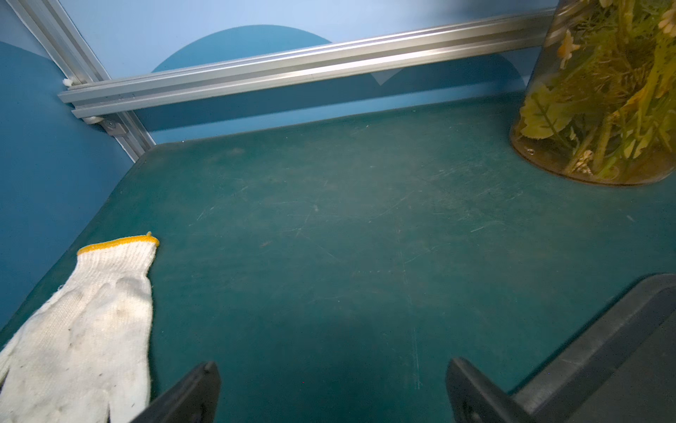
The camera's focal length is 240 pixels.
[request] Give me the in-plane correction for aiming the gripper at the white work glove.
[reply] 18.2 cm left / 6.4 cm down.
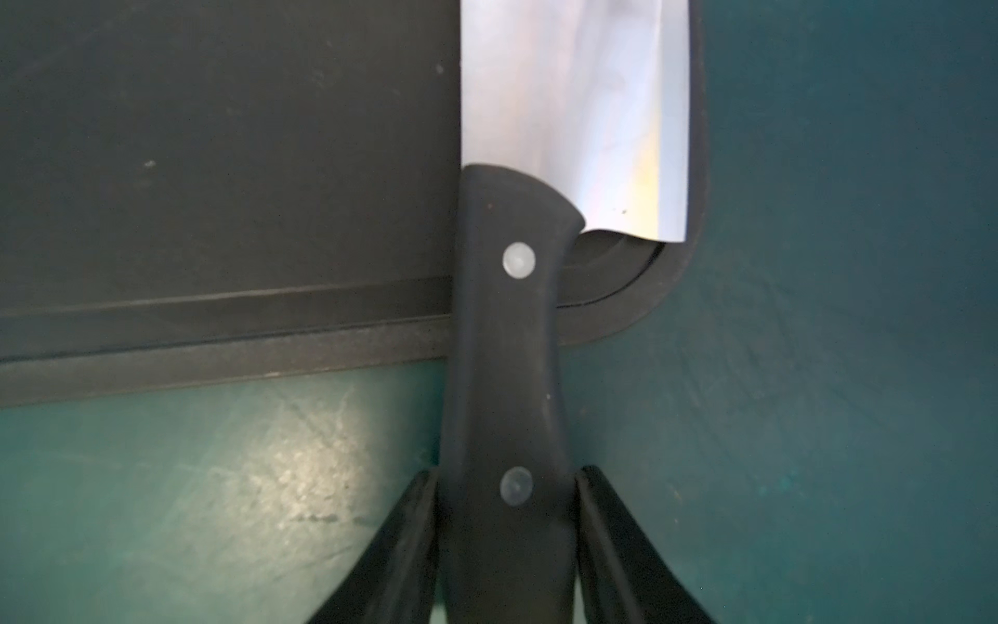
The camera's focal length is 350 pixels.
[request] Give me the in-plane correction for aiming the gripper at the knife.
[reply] 2.0 cm right / 9.8 cm up.
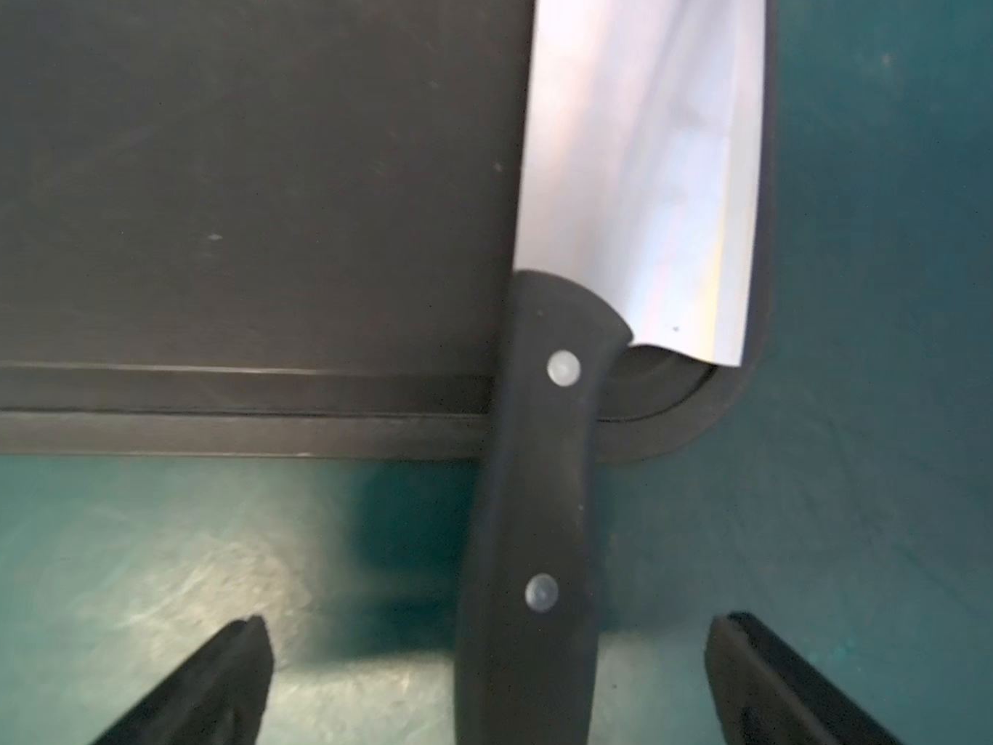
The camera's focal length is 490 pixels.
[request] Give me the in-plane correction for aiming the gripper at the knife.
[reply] 4.5 cm right / 9.6 cm up.
